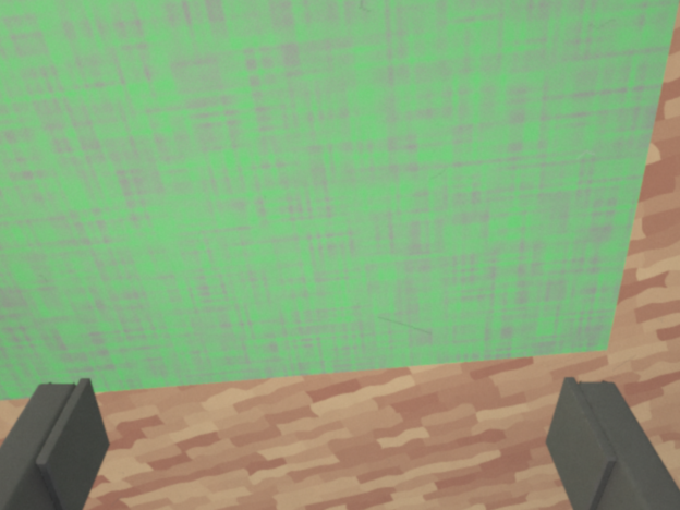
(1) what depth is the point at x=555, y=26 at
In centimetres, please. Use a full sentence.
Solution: The range from the camera to the point at x=555, y=26 is 18.4 centimetres.
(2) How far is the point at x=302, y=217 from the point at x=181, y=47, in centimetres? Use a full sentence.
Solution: The segment joining the point at x=302, y=217 and the point at x=181, y=47 has a length of 7.8 centimetres.
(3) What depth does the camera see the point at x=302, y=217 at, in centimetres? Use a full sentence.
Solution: As far as I can tell, the point at x=302, y=217 is 22.5 centimetres from the camera.
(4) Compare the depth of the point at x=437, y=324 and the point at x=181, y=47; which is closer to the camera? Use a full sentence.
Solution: Of the point at x=437, y=324 and the point at x=181, y=47, the shallower in depth is the point at x=181, y=47.
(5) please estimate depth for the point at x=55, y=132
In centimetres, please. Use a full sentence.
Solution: Along the camera's viewing axis, the point at x=55, y=132 is 20.3 centimetres out.
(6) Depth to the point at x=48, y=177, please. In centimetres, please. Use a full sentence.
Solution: The distance between the lens and the point at x=48, y=177 is 21.4 centimetres.
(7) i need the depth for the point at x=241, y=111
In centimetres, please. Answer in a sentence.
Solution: The distance from the camera to the point at x=241, y=111 comes out to 20.0 centimetres.
